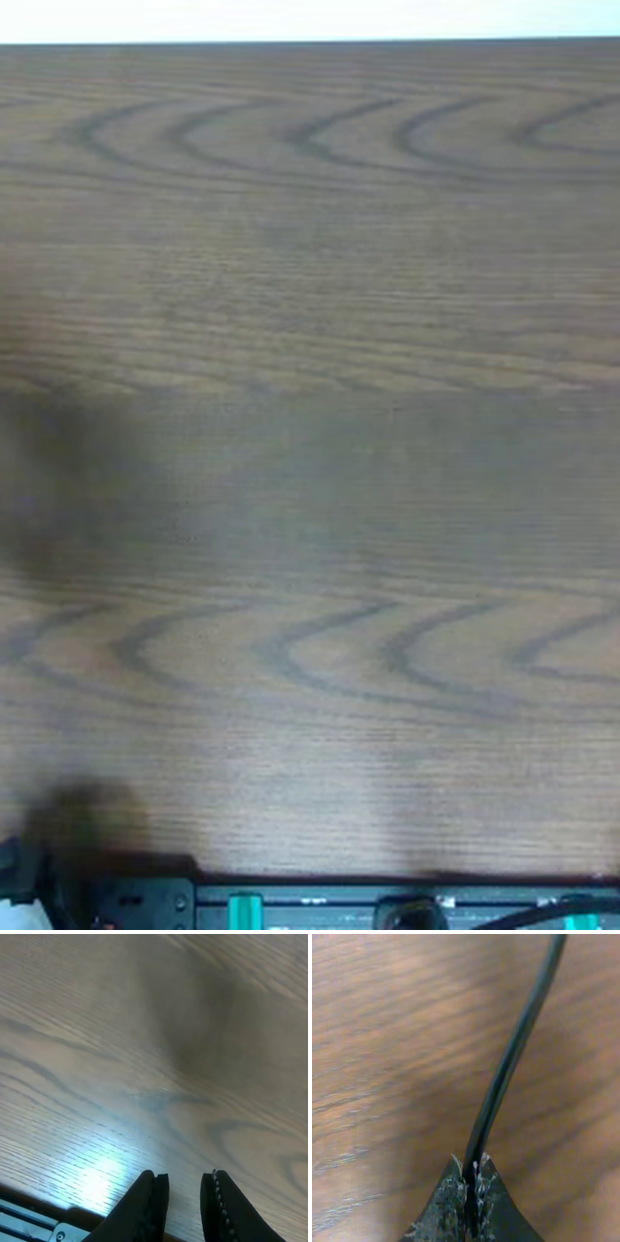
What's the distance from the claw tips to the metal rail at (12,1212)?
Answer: 321mm
